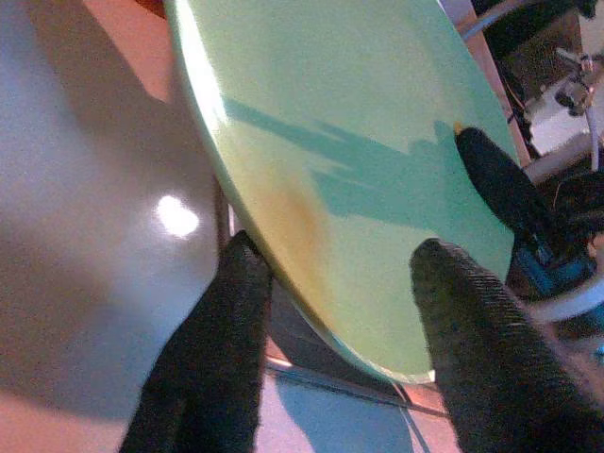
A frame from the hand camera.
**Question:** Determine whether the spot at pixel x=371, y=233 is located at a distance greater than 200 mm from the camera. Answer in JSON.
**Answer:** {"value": false}

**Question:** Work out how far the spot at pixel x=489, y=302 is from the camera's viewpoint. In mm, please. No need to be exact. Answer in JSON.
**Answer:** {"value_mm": 71}

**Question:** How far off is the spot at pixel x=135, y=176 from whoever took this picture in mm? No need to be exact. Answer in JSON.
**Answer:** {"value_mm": 155}

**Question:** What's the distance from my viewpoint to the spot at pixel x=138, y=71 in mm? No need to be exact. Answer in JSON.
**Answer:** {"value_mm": 168}

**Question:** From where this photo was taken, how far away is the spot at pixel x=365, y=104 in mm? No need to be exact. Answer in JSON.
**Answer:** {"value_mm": 164}

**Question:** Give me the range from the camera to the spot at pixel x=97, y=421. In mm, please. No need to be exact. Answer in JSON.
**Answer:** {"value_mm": 109}

